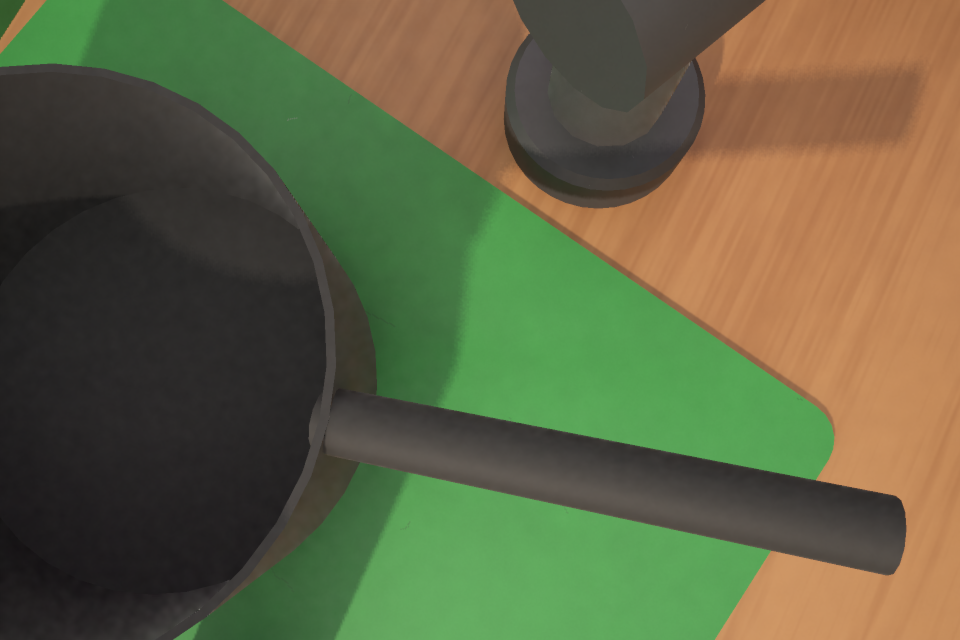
Looking through the camera, the surface at [40, 537] is about 33 cm away.
Seen from the camera, the surface at [82, 54] lies at a depth of 37 cm.
The distance from the camera to the surface at [235, 489] is 34 cm.
The nearer to the camera, of the surface at [851, 570] and the surface at [378, 448], is the surface at [378, 448].
The depth of the surface at [297, 441] is 34 cm.
